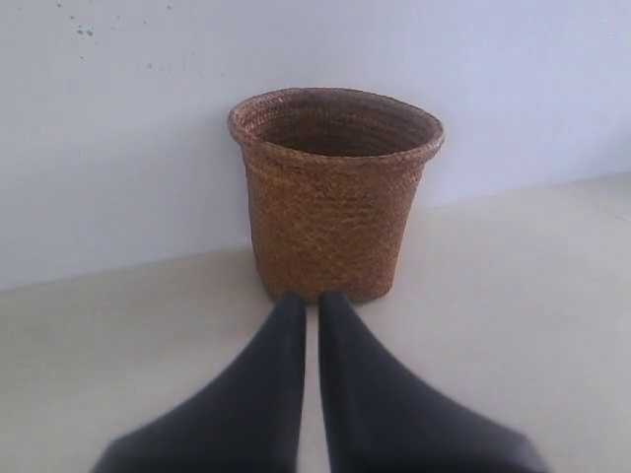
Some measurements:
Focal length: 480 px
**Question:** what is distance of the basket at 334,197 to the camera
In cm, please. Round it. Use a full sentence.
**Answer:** The basket at 334,197 lies at roughly 52 cm from the camera.

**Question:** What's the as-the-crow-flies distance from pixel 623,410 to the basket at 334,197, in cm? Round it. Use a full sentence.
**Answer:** Pixel 623,410 and the basket at 334,197 are 37 cm apart.

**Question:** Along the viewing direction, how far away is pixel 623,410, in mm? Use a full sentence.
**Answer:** The z-distance from the camera to pixel 623,410 is 500 mm.

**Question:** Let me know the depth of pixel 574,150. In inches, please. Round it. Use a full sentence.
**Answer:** In this image, the depth of pixel 574,150 is roughly 38 in.

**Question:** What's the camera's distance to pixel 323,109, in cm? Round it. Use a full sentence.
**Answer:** Pixel 323,109 has a depth from the camera of 67 cm.

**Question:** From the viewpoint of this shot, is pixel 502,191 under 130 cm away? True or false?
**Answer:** true

